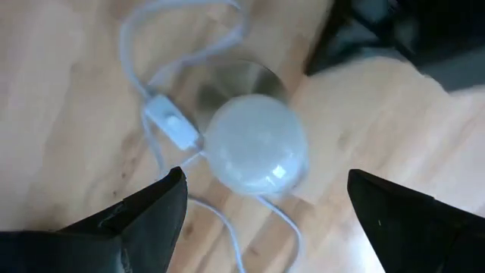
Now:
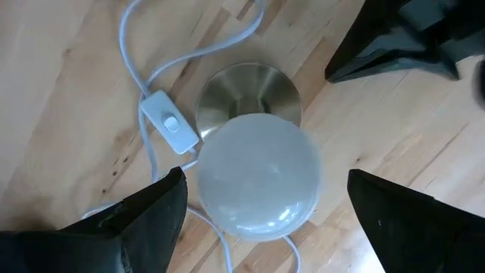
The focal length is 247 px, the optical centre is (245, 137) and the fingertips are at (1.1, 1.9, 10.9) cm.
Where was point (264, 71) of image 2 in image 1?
[251, 68]
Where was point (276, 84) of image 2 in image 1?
[263, 78]
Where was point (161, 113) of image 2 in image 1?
[163, 113]
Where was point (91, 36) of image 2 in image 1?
[94, 49]
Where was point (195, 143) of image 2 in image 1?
[196, 139]
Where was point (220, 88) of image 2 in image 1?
[214, 86]
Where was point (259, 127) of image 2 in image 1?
[251, 108]
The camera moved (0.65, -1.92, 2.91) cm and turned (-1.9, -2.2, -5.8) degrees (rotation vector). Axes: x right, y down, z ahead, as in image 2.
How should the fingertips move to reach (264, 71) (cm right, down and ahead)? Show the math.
Match in image 1: (251, 68)
Lens distortion: small
With the camera's turn undone = (251, 68) rotated by (1.9, 2.2, 5.8) degrees = (268, 60)
Parallax in y = 60 - 71 = -11 px
Pixels from centre = 60 - 137 = -77 px
Depth = (focal length * move down - pixels from centre * move ahead) / parallax = (247 * (-1.92) - (-77) * 2.91) / (-11) = (-474.24 - (-224.07)) / (-11) = -250.17 / (-11) = 22.7 cm
Right of the camera = (x - centre x) * depth / focal length = (264 - 245) * 22.7 / 247 = 1.7 cm
Down from the camera = (y - centre y) * depth / focal length = (71 - 137) * 22.7 / 247 = -6.1 cm
Offset = (right, down, depth) - fingertips = (1.7, -6.1, 22.7) - (1.1, 1.9, 10.9) = (0.6, -8.0, 11.8) cm
If I closed now, would that point be between the fingertips? no
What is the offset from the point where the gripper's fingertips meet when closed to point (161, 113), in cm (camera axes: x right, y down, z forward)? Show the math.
Match in image 1: (163, 113)
Lens distortion: small
With the camera's turn undone = (163, 113) rotated by (1.9, 2.2, 5.8) degrees = (176, 97)
Parallax in y = 97 - 113 = -16 px
Pixels from centre = 97 - 137 = -40 px
Depth = (focal length * move down - pixels from centre * move ahead) / parallax = (247 * (-1.92) - (-40) * 2.91) / (-16) = (-474.24 - (-116.4)) / (-16) = -357.84 / (-16) = 22.4 cm
Right of the camera = (x - centre x) * depth / focal length = (161 - 245) * 22.4 / 247 = -7.6 cm
Down from the camera = (y - centre y) * depth / focal length = (113 - 137) * 22.4 / 247 = -2.2 cm
Offset = (right, down, depth) - fingertips = (-7.6, -2.2, 22.4) - (1.1, 1.9, 10.9) = (-8.7, -4.1, 11.5) cm
If I closed now, would that point be between the fingertips? no
